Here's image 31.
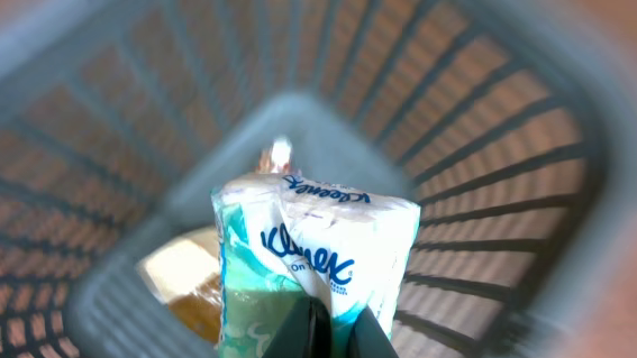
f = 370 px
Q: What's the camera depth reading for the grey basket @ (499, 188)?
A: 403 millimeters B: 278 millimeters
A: B
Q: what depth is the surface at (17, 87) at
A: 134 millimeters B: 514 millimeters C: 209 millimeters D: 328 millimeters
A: C
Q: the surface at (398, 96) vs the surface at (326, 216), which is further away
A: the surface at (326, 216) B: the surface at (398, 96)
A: B
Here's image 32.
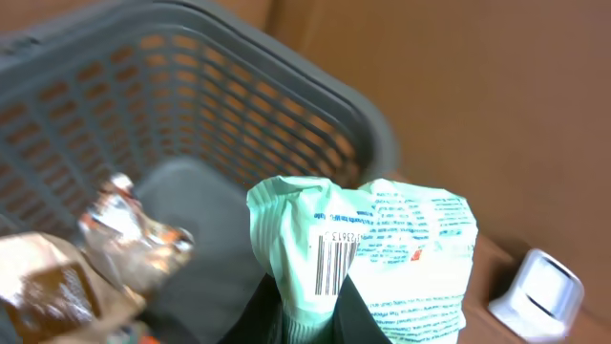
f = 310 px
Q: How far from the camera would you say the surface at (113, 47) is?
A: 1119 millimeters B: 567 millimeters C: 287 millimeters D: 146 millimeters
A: C
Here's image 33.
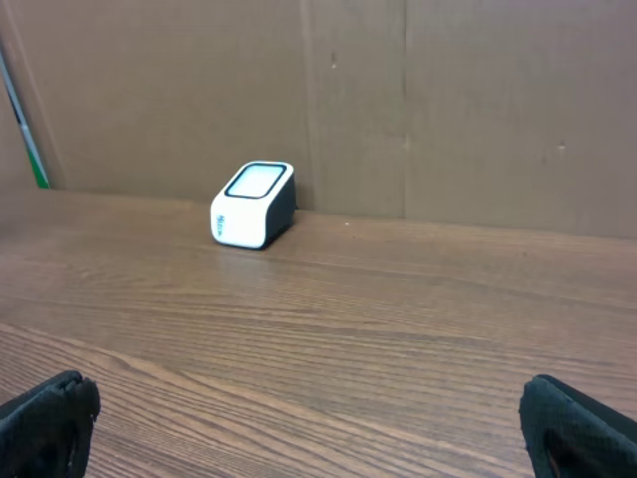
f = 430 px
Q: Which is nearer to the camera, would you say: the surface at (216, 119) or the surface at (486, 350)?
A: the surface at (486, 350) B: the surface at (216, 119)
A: A
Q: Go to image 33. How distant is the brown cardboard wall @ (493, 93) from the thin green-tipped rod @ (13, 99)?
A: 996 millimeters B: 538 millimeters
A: A
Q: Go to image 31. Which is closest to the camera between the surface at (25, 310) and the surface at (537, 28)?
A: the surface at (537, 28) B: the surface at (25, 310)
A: A
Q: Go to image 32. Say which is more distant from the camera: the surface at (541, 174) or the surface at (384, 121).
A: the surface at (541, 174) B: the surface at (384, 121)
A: A
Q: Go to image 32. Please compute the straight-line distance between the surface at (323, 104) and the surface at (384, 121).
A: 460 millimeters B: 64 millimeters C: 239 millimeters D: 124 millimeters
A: B
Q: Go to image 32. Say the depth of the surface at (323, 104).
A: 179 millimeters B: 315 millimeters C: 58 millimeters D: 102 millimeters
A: B
